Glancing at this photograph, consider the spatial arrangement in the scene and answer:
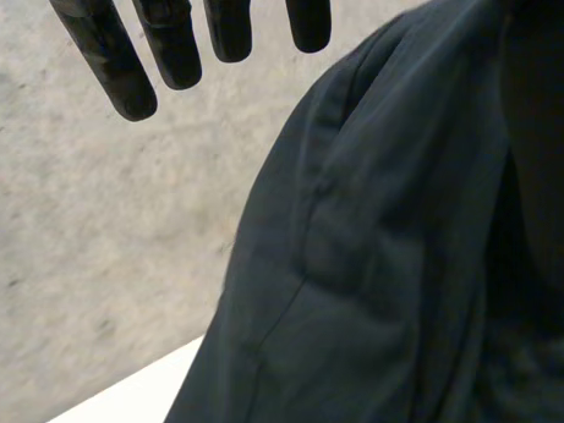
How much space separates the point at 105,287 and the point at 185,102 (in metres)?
0.30

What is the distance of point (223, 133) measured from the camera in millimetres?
783

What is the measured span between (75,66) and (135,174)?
157mm

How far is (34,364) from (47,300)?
0.08m

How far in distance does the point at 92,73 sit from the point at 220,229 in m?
0.28

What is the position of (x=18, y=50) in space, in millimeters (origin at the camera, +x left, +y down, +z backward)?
(319, -196, -610)

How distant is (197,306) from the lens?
721 mm

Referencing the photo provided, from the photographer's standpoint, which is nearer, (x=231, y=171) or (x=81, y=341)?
(x=81, y=341)

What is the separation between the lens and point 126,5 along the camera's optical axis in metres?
0.70

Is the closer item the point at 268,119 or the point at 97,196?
the point at 97,196

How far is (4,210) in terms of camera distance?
0.58m

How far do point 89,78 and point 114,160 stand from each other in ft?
0.37

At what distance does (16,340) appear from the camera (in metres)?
0.57

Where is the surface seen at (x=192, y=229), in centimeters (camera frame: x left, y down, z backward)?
(13.2, 2.7, -73.0)

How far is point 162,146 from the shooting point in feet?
2.34

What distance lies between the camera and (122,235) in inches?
26.15

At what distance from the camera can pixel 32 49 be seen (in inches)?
24.40

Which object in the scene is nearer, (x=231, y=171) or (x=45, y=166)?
(x=45, y=166)

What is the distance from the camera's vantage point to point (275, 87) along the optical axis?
0.86 meters

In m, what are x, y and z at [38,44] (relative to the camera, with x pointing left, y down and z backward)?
(0.303, -0.209, -0.624)

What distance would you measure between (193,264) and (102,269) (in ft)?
0.43
